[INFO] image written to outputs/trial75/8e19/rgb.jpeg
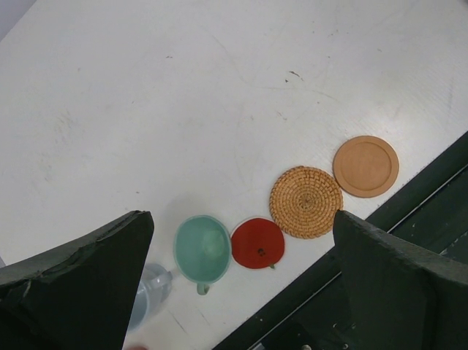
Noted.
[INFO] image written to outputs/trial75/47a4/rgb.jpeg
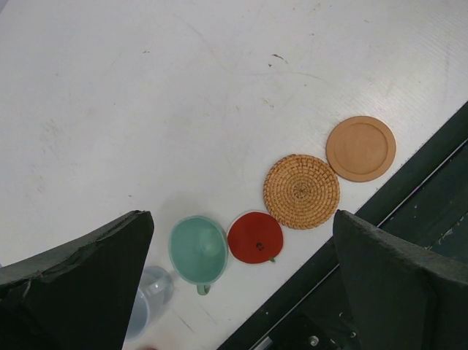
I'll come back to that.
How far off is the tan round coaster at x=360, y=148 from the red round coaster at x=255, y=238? 0.198 m
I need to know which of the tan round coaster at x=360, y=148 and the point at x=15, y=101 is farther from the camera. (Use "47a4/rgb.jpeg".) the point at x=15, y=101
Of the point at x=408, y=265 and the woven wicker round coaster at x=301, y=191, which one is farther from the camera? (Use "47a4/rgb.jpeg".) the woven wicker round coaster at x=301, y=191
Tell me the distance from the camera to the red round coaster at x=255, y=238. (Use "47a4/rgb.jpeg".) 0.474 m
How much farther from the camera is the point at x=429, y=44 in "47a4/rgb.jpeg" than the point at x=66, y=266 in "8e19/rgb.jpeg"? 0.325 m
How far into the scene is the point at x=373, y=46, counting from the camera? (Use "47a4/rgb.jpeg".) 0.427 m
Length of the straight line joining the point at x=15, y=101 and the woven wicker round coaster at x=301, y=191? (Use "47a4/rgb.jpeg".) 0.546 m
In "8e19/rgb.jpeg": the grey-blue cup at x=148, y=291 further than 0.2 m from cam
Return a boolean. true
